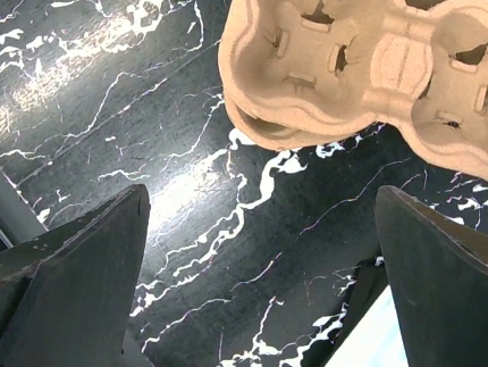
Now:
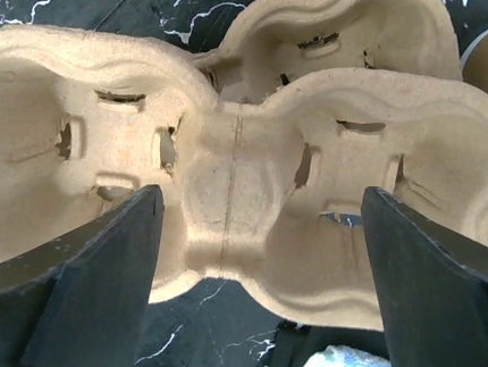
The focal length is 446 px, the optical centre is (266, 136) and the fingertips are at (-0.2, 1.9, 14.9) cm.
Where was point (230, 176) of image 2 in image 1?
[406, 49]
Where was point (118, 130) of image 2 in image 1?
[309, 42]
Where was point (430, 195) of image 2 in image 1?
out of view
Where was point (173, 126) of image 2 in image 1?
[345, 44]
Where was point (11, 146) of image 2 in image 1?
[265, 24]
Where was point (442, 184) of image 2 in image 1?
out of view
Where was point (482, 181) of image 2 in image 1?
out of view
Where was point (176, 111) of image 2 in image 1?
[349, 35]
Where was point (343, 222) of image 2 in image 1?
[449, 124]
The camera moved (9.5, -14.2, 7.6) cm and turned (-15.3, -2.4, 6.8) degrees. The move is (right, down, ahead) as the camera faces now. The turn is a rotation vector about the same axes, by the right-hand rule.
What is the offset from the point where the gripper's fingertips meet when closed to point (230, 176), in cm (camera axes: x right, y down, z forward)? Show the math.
Match in image 1: (406, 49)
Lens distortion: small
Corrected for the turn = (406, 49) rotated by (15.3, 2.4, -6.8) degrees = (422, -107)
Parallax in y = -107 - 176 = -283 px
Pixels from centre = -107 - 136 = -243 px
Depth = (focal length * move down - pixels from centre * move ahead) / parallax = (446 * (-14.2) - (-243) * 7.6) / (-283) = (-6333.2 - (-1846.8)) / (-283) = -4486.4 / (-283) = 15.9 cm
Right of the camera = (x - centre x) * depth / focal length = (230 - 266) * 15.9 / 446 = -1.3 cm
Down from the camera = (y - centre y) * depth / focal length = (176 - 136) * 15.9 / 446 = 1.4 cm
From the fingertips = (right, down, depth) - fingertips = (-1.3, 1.4, 15.9) - (-0.2, 1.9, 14.9) = (-1.1, -0.5, 1.0) cm
Between the fingers? maybe
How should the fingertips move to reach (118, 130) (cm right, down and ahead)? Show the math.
Match in image 1: (309, 42)
Lens distortion: small
Corrected for the turn = (309, 42) rotated by (15.3, 2.4, -6.8) degrees = (313, -100)
Parallax in y = -100 - 130 = -230 px
Pixels from centre = -100 - 136 = -236 px
Depth = (focal length * move down - pixels from centre * move ahead) / parallax = (446 * (-14.2) - (-236) * 7.6) / (-230) = (-6333.2 - (-1793.6)) / (-230) = -4539.6 / (-230) = 19.7 cm
Right of the camera = (x - centre x) * depth / focal length = (118 - 266) * 19.7 / 446 = -6.5 cm
Down from the camera = (y - centre y) * depth / focal length = (130 - 136) * 19.7 / 446 = -0.3 cm
From the fingertips = (right, down, depth) - fingertips = (-6.5, -0.3, 19.7) - (-0.2, 1.9, 14.9) = (-6.3, -2.2, 4.8) cm
Between the fingers? no
